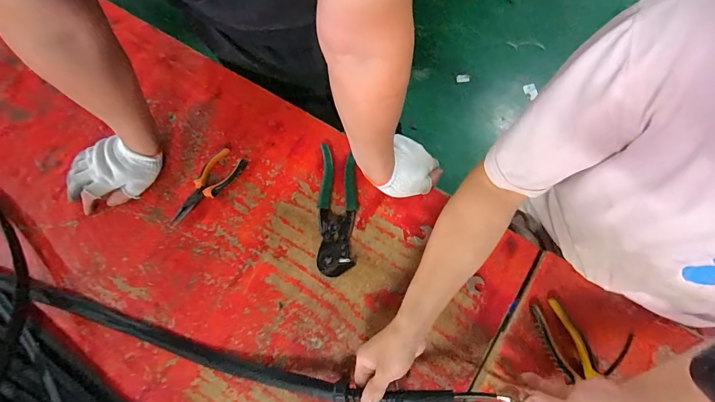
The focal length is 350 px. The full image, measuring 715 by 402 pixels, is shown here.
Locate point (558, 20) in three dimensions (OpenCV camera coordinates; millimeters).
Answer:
(945, -851, 1665)

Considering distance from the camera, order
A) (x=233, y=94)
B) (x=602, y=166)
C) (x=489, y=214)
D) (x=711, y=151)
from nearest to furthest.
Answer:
(x=711, y=151) < (x=602, y=166) < (x=489, y=214) < (x=233, y=94)

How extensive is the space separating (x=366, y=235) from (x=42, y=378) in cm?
52.3

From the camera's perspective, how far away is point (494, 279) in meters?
0.570

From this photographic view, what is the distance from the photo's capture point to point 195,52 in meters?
0.690

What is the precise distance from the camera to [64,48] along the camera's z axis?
373 millimetres

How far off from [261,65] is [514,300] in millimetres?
606

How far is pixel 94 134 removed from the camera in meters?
0.669

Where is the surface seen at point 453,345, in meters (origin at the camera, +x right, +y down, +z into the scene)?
(0.148, 0.222, 0.544)

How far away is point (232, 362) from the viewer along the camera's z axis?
21.65 inches

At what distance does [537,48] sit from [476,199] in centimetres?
144.6

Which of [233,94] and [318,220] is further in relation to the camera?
[233,94]

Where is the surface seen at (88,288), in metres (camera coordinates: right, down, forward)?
(-0.444, 0.144, 0.583)

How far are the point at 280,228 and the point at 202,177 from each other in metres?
0.164

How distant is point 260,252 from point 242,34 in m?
0.360

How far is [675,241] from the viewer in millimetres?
385

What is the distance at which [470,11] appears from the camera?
1.574 metres

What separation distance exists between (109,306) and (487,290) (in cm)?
61.4

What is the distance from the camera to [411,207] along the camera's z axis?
0.596m

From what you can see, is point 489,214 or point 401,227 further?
point 401,227

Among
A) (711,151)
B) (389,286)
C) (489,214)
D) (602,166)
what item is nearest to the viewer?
(711,151)

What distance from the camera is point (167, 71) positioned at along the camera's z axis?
26.65 inches
